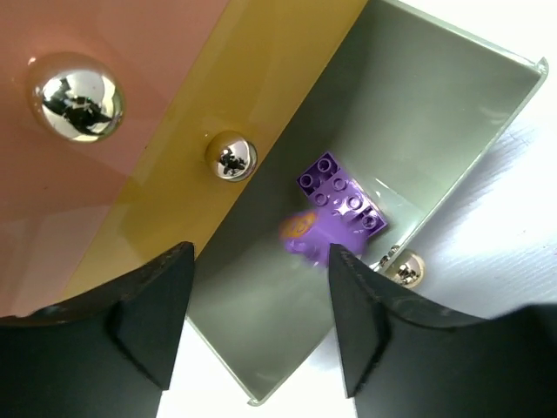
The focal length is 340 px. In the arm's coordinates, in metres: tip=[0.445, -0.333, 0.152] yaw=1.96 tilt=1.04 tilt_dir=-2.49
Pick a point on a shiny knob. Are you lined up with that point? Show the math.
Shiny knob: at (76, 97)
Going straight down, the gripper lands at: (335, 248)
Error right in the image: about -0.011 m
Error up in the image: about 0.039 m
Image right, in the arm's axes = (cos(yaw), sin(yaw)) = (cos(1.96), sin(1.96)) = (-0.379, 0.925)
Image up, in the arm's axes = (-sin(yaw), cos(yaw)) = (-0.925, -0.379)
Move = error right * image right + error up * image up = -0.011 * (-0.379, 0.925) + 0.039 * (-0.925, -0.379) = (-0.032, -0.025) m
Target = tip + move = (0.445, -0.333) + (-0.032, -0.025) = (0.413, -0.358) m
Distance to move = sqrt((-0.032)^2 + (-0.025)^2) = 0.041 m
Lined up (within 0.02 m)? 0.041 >= 0.02, so no
